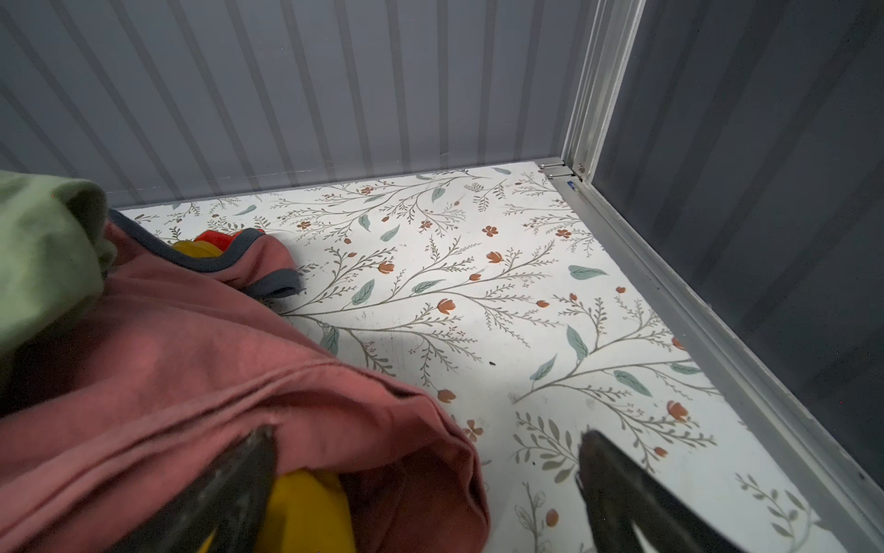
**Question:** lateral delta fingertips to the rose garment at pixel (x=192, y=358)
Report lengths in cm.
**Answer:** 8.6 centimeters left

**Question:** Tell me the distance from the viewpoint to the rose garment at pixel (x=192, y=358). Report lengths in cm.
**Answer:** 11.7 centimeters

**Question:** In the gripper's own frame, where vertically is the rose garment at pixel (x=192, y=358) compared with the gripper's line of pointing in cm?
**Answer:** 0.6 centimeters up

